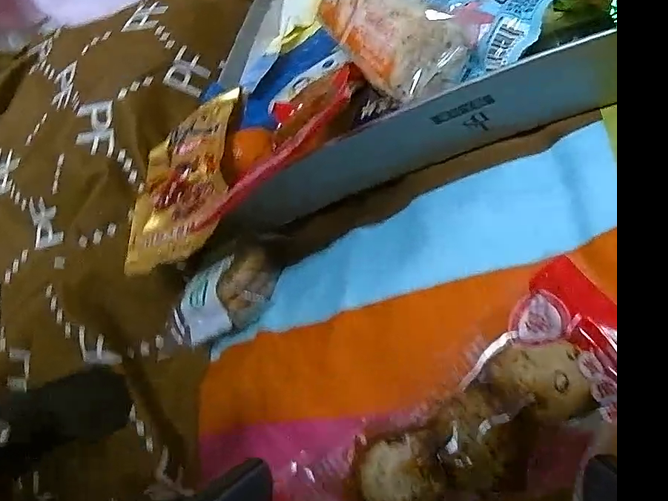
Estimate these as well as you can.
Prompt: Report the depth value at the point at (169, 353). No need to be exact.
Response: roughly 26 centimetres

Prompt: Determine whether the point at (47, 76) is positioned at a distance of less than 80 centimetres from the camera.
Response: yes

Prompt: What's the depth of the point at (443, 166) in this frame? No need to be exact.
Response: roughly 21 centimetres

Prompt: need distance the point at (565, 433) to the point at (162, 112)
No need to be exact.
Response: roughly 28 centimetres

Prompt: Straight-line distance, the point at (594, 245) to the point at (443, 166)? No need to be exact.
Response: roughly 7 centimetres

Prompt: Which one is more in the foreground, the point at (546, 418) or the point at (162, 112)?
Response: the point at (546, 418)

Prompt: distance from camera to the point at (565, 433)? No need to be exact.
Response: roughly 14 centimetres

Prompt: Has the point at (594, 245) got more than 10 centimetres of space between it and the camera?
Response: yes

